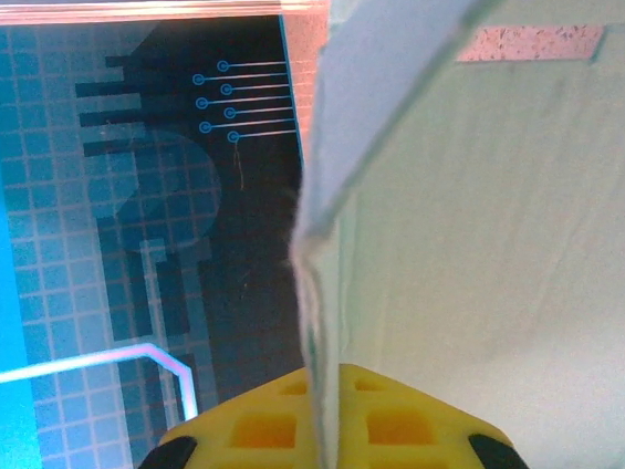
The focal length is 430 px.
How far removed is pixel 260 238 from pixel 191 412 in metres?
0.269

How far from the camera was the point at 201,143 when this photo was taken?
646mm

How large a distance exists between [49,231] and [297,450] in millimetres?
652

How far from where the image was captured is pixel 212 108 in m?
0.651

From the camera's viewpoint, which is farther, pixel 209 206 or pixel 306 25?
pixel 209 206

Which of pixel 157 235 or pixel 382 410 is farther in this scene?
pixel 157 235

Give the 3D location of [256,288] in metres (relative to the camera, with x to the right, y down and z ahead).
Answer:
(-0.084, 0.080, 0.654)

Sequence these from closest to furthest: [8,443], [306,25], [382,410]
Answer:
[382,410] < [306,25] < [8,443]

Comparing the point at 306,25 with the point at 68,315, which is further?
the point at 68,315

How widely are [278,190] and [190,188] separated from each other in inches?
5.08

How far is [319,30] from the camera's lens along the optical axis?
436 millimetres

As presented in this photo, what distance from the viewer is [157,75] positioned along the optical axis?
0.638m

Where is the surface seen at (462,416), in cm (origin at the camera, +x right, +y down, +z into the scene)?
(2.4, 2.9, 6.7)

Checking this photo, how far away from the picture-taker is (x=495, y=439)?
0.061 m

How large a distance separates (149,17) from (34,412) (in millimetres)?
574

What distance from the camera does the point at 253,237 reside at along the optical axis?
656 millimetres

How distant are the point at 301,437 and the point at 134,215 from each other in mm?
617

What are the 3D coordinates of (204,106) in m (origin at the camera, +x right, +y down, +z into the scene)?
(-0.162, -0.191, 0.649)

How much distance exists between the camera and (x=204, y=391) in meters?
0.632

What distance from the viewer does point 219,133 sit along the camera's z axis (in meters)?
0.652

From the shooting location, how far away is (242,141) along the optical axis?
0.658 meters

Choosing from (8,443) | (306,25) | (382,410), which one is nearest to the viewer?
(382,410)

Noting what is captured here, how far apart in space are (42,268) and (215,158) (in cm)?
28.0
